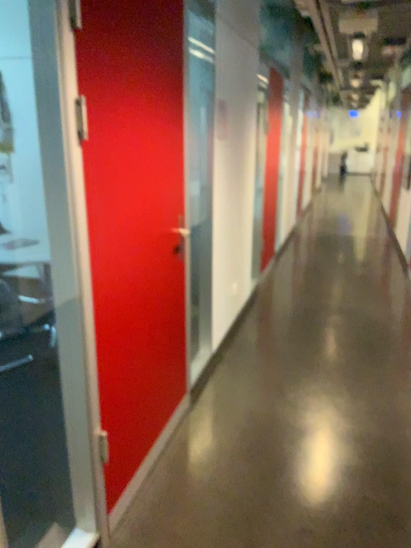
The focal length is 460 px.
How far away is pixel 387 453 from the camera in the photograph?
230 centimetres

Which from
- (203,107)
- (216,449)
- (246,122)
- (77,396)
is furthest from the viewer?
(246,122)

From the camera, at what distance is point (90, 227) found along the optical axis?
1.48m

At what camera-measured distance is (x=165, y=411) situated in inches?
90.0

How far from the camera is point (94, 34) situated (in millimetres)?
1395

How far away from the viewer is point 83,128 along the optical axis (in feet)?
4.59

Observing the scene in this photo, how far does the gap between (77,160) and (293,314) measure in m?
2.81

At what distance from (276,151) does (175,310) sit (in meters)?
3.10

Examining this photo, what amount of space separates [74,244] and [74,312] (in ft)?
0.74

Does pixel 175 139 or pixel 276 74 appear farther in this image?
pixel 276 74

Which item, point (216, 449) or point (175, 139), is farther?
point (216, 449)

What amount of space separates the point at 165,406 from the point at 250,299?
1.97 metres

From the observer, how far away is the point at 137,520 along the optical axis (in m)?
1.85

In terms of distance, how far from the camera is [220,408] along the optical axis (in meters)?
2.64

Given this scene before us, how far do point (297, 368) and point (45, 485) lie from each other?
5.53ft

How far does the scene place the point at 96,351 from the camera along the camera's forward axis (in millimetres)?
1578

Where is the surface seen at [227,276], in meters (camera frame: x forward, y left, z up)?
(3.41, -0.16, -0.06)

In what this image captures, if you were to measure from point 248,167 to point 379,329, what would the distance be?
165 centimetres

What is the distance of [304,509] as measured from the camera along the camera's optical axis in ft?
6.30

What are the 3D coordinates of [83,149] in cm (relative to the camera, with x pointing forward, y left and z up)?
(141, 37, 36)

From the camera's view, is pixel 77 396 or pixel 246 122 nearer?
pixel 77 396

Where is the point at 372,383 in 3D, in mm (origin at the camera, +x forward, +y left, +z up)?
(2928, -1060, -727)

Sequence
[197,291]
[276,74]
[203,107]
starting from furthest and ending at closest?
[276,74], [197,291], [203,107]
